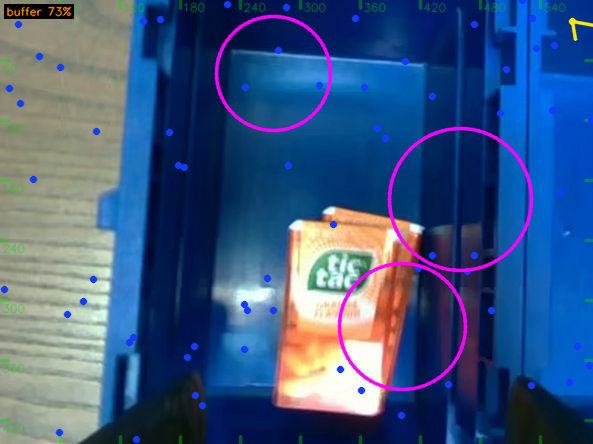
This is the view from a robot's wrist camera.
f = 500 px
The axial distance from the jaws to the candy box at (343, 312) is 5.3 cm.
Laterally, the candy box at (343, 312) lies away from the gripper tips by 0.4 cm left.
